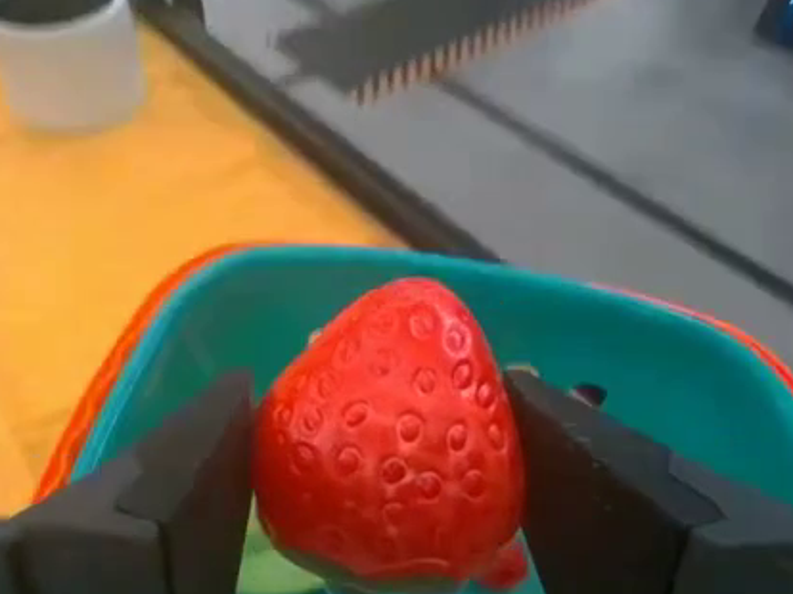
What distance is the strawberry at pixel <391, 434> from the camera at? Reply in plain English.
In camera coordinates, the strawberry at pixel <391, 434> has a depth of 8.8 centimeters.
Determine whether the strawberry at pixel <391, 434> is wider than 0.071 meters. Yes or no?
No
